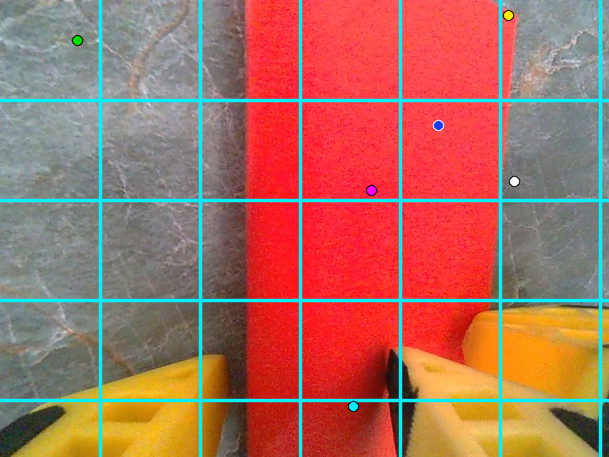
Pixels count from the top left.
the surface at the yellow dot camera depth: 114 mm
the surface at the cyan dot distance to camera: 105 mm
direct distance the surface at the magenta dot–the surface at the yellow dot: 73 mm
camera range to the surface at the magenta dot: 100 mm
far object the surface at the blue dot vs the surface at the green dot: the surface at the blue dot
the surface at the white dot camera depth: 127 mm
